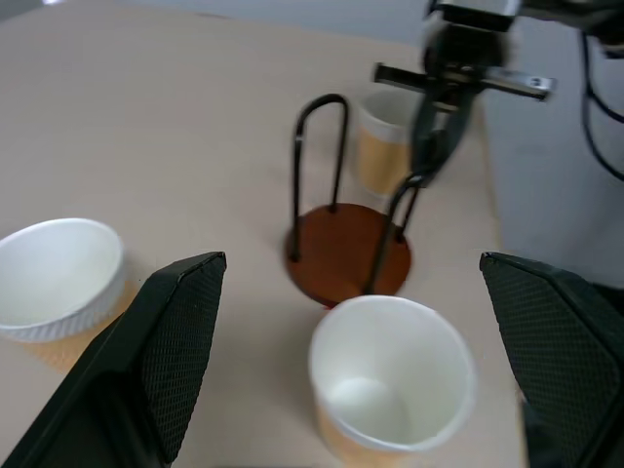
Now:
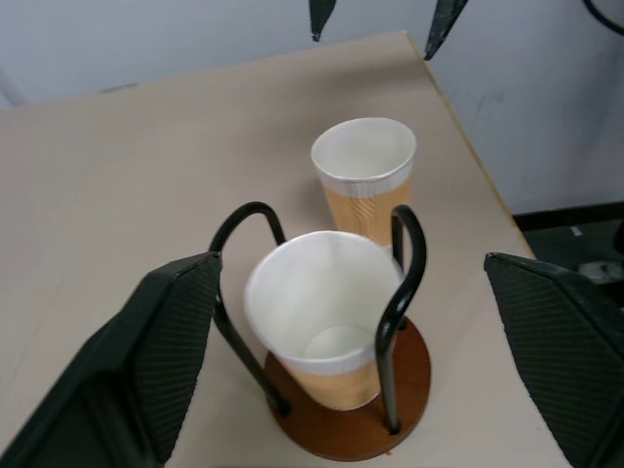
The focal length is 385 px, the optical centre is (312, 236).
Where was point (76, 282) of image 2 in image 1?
[148, 139]
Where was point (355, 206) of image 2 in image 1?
[385, 149]
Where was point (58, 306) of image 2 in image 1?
[129, 150]
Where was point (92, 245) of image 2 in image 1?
[168, 119]
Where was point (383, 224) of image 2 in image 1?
[400, 175]
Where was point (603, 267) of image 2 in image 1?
hidden
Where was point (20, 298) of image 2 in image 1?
[102, 136]
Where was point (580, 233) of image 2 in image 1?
hidden
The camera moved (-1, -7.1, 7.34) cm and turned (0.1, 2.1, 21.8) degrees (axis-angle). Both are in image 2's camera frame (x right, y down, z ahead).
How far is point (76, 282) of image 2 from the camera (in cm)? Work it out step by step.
Match in image 1: (148, 139)
Lens distortion: small
Corrected for the turn = (148, 139) rotated by (-0.1, -2.1, -21.8) degrees = (107, 210)
Disparity in y = 210 − 282 = -72 px
Pixels from centre = 210 − 236 = -26 px
Depth = (focal length × move down − pixels from centre × move ahead) ÷ disparity = (385 × (-7.1) − (-26) × 7.34) ÷ (-72) = (-2733.5 − (-190.84)) ÷ (-72) = -2542.66 ÷ (-72) = 35.3 cm
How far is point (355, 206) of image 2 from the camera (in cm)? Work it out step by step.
Match in image 1: (385, 149)
Lens distortion: small
Corrected for the turn = (385, 149) rotated by (-0.1, -2.1, -21.8) degrees = (334, 132)
Disparity in y = 132 − 206 = -74 px
Pixels from centre = 132 − 236 = -104 px
Depth = (focal length × move down − pixels from centre × move ahead) ÷ disparity = (385 × (-7.1) − (-104) × 7.34) ÷ (-74) = (-2733.5 − (-763.36)) ÷ (-74) = -1970.14 ÷ (-74) = 26.6 cm
